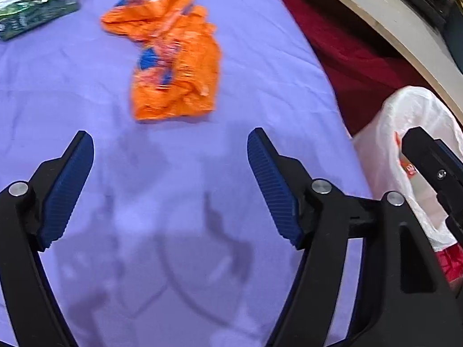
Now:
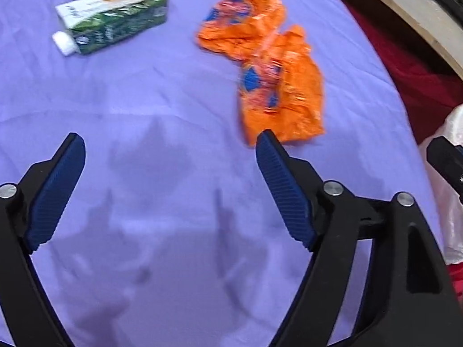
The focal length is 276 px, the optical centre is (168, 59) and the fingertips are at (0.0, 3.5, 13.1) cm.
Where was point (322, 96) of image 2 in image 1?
[218, 74]
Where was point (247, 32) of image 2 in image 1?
[144, 14]
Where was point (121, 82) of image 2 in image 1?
[31, 63]
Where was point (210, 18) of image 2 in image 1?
[119, 4]
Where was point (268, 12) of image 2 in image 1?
out of view
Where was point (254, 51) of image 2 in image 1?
[152, 32]
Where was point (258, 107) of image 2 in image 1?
[150, 85]
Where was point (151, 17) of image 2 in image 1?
[63, 5]
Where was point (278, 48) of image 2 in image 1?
[180, 28]
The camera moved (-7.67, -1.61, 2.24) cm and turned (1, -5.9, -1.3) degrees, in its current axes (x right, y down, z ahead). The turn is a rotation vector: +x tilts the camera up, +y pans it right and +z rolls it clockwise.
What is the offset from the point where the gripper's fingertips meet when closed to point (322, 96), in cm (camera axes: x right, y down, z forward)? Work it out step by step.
Same point in image 1: (218, 74)
Lens distortion: too large to triangulate
Estimated depth ~ 24.5 cm
Right of the camera ~ 15.4 cm
Down from the camera ~ 3.7 cm
Offset = (right, down, depth) - fingertips = (15.4, 3.7, 24.5) - (0.0, 3.5, 13.1) = (15.4, 0.2, 11.4) cm
Between the fingers? no
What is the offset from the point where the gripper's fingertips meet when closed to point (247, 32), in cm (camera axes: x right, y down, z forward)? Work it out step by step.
Same point in image 1: (144, 14)
Lens distortion: small
With the camera's turn undone = (144, 14) rotated by (-1, 5.9, 1.3) degrees = (173, 19)
Shift in x = 173 - 247 = -74 px
Pixels from centre = 173 - 168 = 5 px
Depth = (focal length * move right - pixels from centre * move ahead) / shift = (276 * (-7.67) - 5 * 2.24) / (-74) = (-2116.92 - 11.2) / (-74) = -2128.12 / (-74) = 28.8 cm
Right of the camera ~ 8.5 cm
Down from the camera ~ -2.9 cm
Offset = (right, down, depth) - fingertips = (8.5, -2.9, 28.8) - (0.0, 3.5, 13.1) = (8.5, -6.4, 15.7) cm
Between the fingers? no
